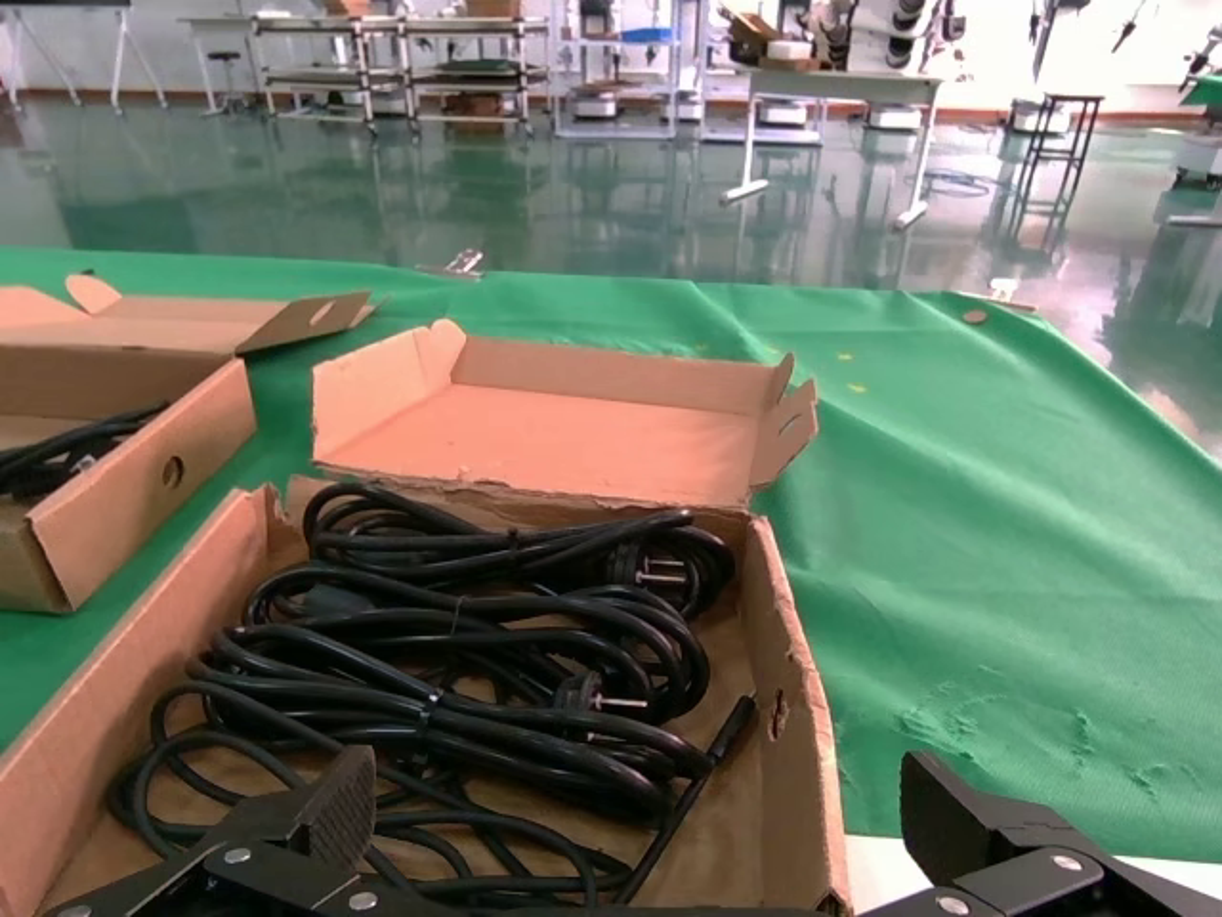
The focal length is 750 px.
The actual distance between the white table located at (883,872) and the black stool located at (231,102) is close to six hundred forty-five centimetres.
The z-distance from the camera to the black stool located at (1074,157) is four hundred fifteen centimetres.
